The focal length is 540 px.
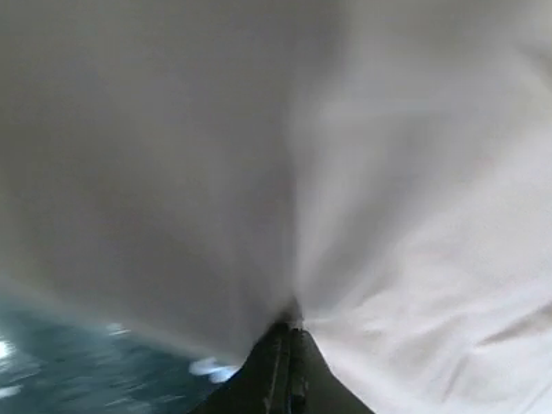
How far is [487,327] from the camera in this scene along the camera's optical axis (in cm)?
18.5

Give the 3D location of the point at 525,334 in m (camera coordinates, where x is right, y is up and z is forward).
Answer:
(0.094, -0.048, 0.195)

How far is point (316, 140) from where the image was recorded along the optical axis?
122 mm

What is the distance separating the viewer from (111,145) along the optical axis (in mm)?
100

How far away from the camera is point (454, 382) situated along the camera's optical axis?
0.20 meters

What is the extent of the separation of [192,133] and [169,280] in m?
0.04

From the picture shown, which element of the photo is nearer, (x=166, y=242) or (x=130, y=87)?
(x=130, y=87)

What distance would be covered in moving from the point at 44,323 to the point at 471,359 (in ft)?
0.49

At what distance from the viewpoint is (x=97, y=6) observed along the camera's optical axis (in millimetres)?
85

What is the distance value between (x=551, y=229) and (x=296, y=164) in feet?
0.29

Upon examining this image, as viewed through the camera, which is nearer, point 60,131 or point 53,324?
point 60,131

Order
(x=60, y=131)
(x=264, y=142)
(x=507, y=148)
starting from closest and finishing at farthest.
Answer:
(x=60, y=131) < (x=264, y=142) < (x=507, y=148)

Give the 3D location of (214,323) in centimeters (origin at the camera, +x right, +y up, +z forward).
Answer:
(-1.7, -3.2, 14.6)

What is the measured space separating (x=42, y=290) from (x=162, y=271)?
2.6cm

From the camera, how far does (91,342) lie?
0.433ft

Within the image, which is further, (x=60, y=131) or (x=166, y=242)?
(x=166, y=242)

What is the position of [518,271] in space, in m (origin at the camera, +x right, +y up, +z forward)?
(0.077, -0.020, 0.167)

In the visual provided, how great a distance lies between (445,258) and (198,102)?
0.09 metres

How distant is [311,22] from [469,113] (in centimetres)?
5.0

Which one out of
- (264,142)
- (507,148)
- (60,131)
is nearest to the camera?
(60,131)

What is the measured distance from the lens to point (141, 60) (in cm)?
9.3

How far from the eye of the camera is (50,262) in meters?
0.11

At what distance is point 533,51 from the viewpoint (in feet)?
0.41
